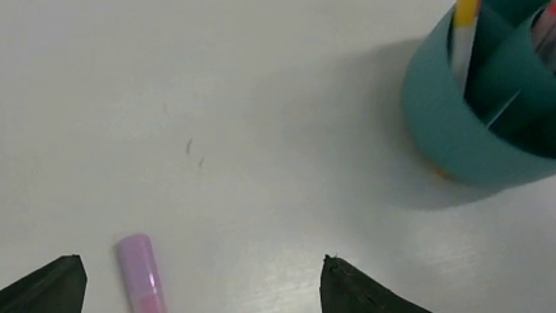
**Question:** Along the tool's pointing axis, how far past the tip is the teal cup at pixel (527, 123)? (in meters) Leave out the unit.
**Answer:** 0.207

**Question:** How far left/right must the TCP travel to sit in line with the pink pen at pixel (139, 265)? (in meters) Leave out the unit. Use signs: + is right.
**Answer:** -0.053

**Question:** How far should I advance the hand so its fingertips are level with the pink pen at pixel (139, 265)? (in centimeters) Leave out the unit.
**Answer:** 13.1

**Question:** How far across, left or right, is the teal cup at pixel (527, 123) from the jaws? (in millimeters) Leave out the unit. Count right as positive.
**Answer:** 239

